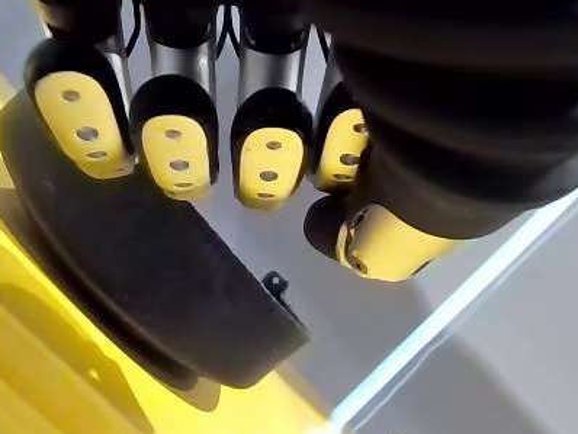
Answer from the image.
Q1. The spot at pixel column 147, row 109 is how far from the spot at pixel column 538, row 228, in centimeters?
A1. 86.4 centimeters

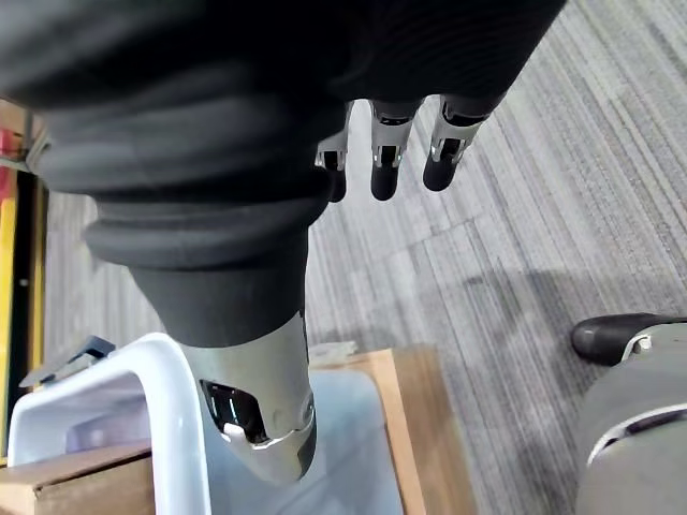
Q2. The spot at pixel column 468, row 407 is how far from the spot at pixel column 429, row 268, in centimeters?
A2. 24.1 centimeters

